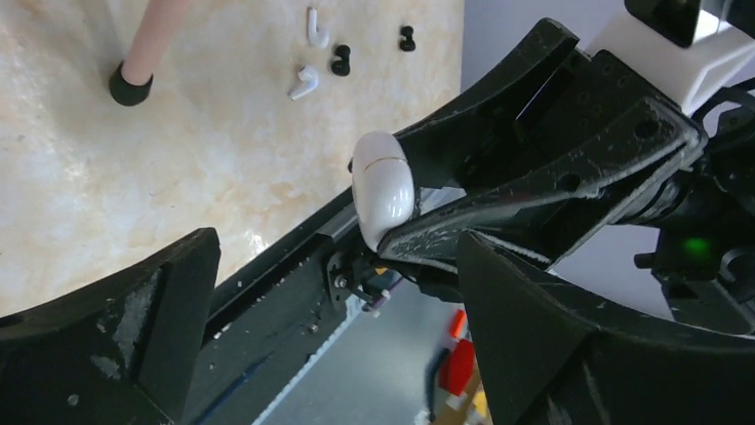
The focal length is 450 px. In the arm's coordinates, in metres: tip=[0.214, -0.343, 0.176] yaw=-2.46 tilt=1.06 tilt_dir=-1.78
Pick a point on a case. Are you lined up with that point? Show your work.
Case: at (383, 190)
Going straight down, the gripper lands at: (94, 168)
Error right in the picture ≈ 0.040 m
Error up in the picture ≈ 0.007 m (measured parallel to the ground, though from here the point appears below the landing spot)
Picture right, in the arm's axes = (cos(yaw), sin(yaw)) = (cos(-2.46), sin(-2.46)) = (-0.777, -0.630)
Picture up, in the arm's axes = (-sin(yaw), cos(yaw)) = (0.630, -0.777)
Move = error right · picture right + error up · picture up = 0.040 · (-0.777, -0.630) + 0.007 · (0.630, -0.777) = (-0.027, -0.031) m
Target = tip + move = (0.214, -0.343) + (-0.027, -0.031) = (0.187, -0.374) m
Length of the move = √((-0.027)² + (-0.031)²) = 0.041 m
Lined up (within 0.02 m)? 0.041 ≥ 0.02, so no
